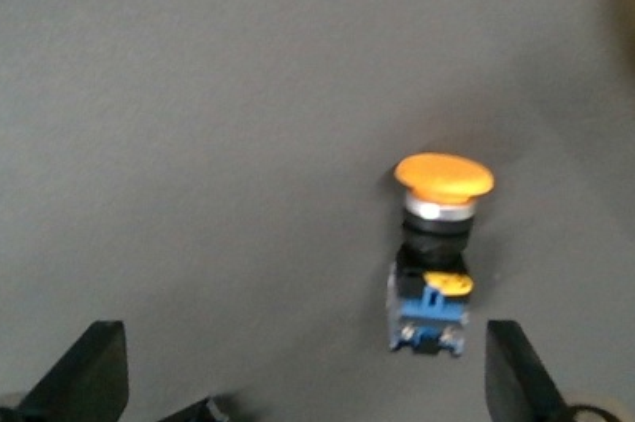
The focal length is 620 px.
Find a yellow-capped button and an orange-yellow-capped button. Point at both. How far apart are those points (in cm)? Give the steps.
Yellow-capped button: at (451, 283), depth: about 24.4 cm
Orange-yellow-capped button: at (437, 178), depth: about 24.5 cm
Gap in the image plane: about 4.2 cm
Depth gap = 24.5 - 24.4 = 0.1 cm
Total distance = sqrt(gap in the image plane^2 + depth gap^2) = sqrt(4.2^2 + 0.1^2) = 4.2 cm
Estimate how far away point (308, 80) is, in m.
0.264
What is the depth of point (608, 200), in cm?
27.2
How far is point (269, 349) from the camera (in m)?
0.294
